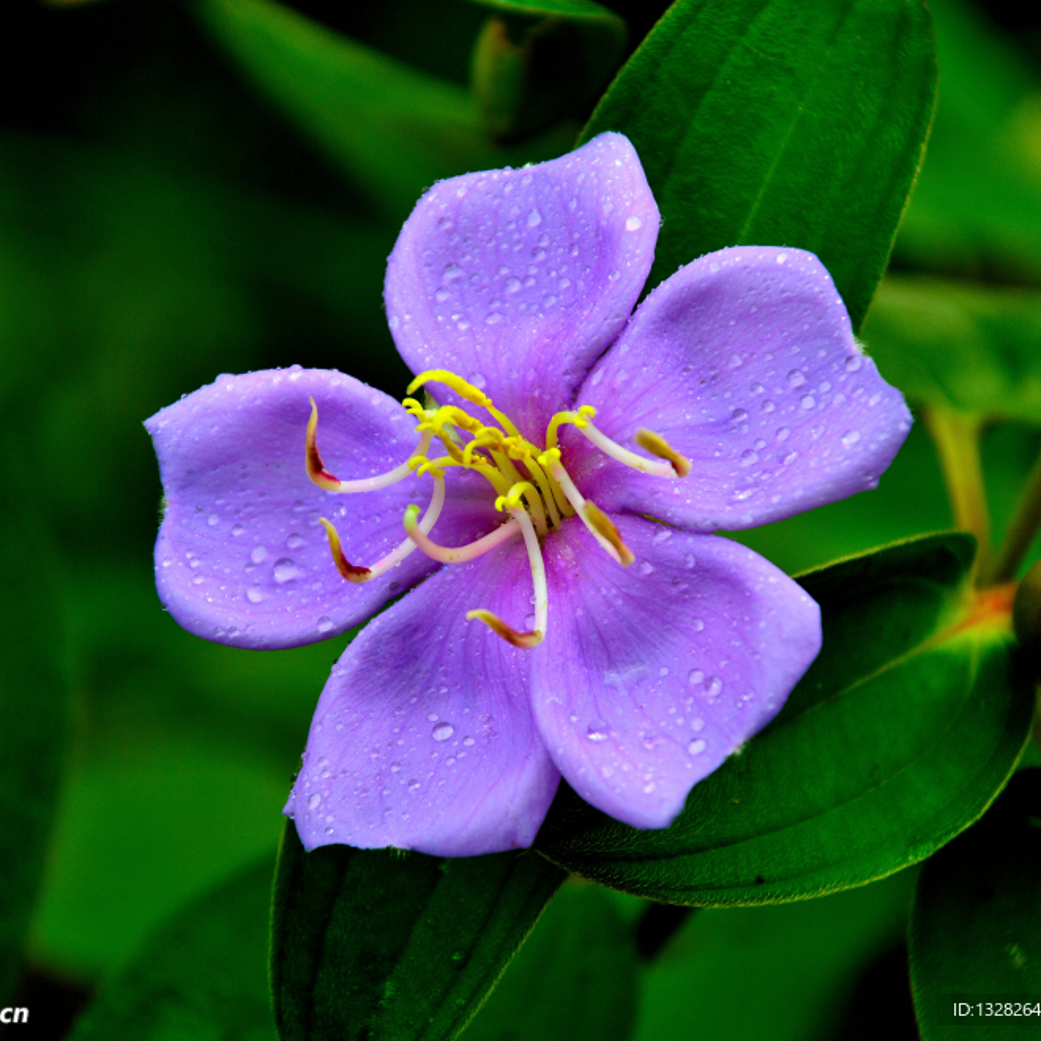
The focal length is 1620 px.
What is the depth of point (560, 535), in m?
0.147
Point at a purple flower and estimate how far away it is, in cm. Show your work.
Location: (527, 510)
Edge pixels: (289, 800), (813, 257)
Size in pixels = √((813 - 289)² + (800 - 257)²) = 755 px
Actual size ≈ 6.4 cm
Depth = focal length · actual size / size in pixels = 1620 · 6.4 / 755 = 13.7 cm
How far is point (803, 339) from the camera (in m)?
0.132
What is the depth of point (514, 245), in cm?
14.2
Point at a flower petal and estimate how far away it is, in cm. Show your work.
Location: (278, 510)
Edge pixels: (158, 555), (478, 481)
Size in pixels = √((478 - 158)² + (555 - 481)²) = 328 px
Actual size ≈ 2.8 cm
Depth = focal length · actual size / size in pixels = 1620 · 2.8 / 328 = 13.8 cm
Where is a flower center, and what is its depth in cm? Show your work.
Location: (507, 477)
Edge pixels: (313, 483), (685, 477)
Size in pixels = √((685 - 313)² + (483 - 477)²) = 372 px
Actual size ≈ 3.3 cm
Depth = focal length · actual size / size in pixels = 1620 · 3.3 / 372 = 14.4 cm
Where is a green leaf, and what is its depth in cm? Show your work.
Location: (841, 748)
Edge pixels: (633, 893), (1005, 622)
Size in pixels = √((1005 - 633)² + (893 - 622)²) = 460 px
Actual size ≈ 4.2 cm
Depth = focal length · actual size / size in pixels = 1620 · 4.2 / 460 = 14.8 cm
